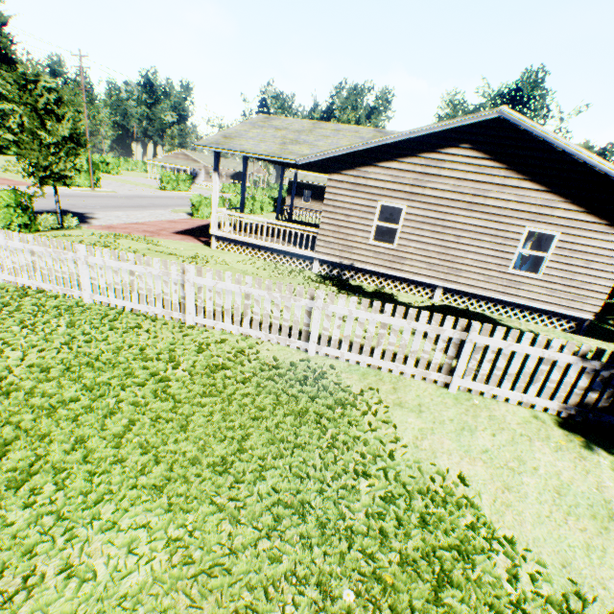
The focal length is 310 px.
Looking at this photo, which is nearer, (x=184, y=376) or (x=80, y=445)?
(x=80, y=445)

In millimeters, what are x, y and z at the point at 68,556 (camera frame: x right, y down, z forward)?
(-1729, 1813, 2227)

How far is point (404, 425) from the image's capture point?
13.6ft

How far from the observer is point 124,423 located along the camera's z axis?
342cm

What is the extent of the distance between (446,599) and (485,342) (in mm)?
3345

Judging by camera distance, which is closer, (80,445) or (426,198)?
(80,445)

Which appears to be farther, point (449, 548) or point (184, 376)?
point (184, 376)

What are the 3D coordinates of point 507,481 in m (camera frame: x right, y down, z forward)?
(2.30, 2.01, 3.54)

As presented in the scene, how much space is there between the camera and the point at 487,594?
2.41 meters

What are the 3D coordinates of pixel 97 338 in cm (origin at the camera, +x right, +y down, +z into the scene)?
(-365, 54, 535)

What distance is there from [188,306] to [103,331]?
1522mm

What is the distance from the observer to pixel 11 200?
43.8 feet

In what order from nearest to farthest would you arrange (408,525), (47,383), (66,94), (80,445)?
(408,525)
(80,445)
(47,383)
(66,94)

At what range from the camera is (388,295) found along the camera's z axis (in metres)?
11.7

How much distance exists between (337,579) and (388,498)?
93 centimetres

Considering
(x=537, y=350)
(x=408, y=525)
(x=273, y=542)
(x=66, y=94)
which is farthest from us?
(x=66, y=94)

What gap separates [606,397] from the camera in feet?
15.0

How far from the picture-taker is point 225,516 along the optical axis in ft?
8.84

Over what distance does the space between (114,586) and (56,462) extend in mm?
1337

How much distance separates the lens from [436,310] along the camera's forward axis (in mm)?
8914

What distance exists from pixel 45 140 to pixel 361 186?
13584mm

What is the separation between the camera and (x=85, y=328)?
5.54 m

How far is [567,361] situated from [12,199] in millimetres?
19647
